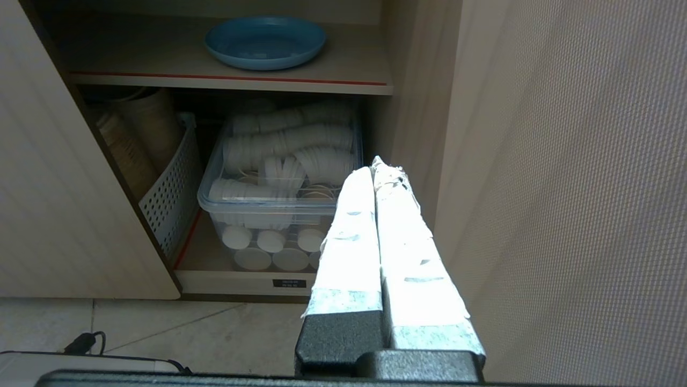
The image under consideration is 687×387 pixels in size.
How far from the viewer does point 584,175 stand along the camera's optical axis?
15.2cm

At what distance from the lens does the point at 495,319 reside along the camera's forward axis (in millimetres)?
232

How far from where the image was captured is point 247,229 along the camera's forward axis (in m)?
0.67

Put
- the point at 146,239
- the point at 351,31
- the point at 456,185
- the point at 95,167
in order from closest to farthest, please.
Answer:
the point at 456,185
the point at 95,167
the point at 146,239
the point at 351,31

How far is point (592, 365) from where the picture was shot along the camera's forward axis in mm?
151

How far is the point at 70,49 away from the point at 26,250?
362mm

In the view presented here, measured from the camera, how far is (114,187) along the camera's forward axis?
1.656ft

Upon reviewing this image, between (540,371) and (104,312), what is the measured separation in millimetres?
874

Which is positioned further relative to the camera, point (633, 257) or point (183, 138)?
point (183, 138)

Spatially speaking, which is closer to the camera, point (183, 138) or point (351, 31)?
point (351, 31)

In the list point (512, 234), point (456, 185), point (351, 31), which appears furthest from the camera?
point (351, 31)

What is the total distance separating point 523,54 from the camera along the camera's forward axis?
188mm

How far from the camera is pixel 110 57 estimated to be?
0.55 m

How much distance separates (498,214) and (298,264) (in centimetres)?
56.7

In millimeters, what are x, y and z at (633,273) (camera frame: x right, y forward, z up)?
(110, 130, -30)

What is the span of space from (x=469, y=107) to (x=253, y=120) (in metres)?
0.62

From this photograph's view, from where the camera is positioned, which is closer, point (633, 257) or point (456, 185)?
point (633, 257)

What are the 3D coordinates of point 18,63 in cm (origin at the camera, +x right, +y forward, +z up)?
(-35.5, 37.1, 14.2)

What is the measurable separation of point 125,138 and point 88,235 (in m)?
0.18

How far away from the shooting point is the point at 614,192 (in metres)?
0.14

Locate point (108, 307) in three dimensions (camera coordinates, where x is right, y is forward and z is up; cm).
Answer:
(-53.2, 76.6, -25.3)

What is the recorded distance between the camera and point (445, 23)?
286mm

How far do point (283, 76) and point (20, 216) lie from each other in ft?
1.56
